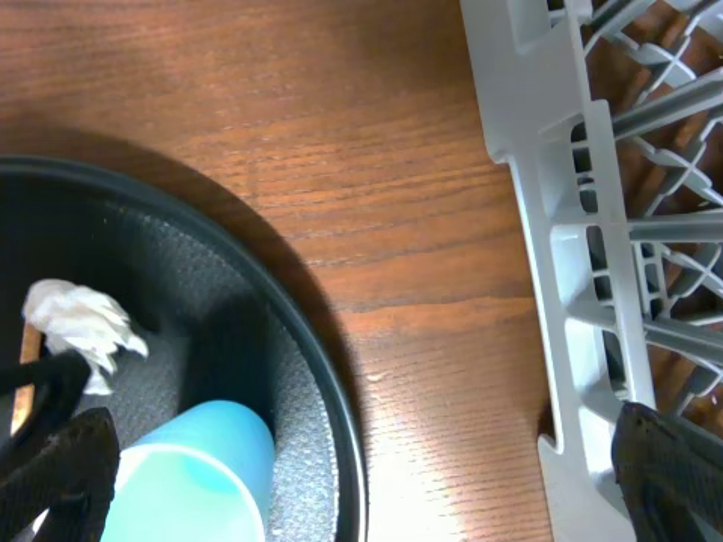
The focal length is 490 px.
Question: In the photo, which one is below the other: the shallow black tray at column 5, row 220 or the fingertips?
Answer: the fingertips

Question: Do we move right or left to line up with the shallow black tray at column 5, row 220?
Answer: left

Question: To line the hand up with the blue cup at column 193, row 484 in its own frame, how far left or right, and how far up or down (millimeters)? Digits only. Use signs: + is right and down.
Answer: [-89, 134]

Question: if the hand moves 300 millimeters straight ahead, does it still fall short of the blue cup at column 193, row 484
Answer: no

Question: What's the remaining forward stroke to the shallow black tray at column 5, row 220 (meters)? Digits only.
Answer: 0.174

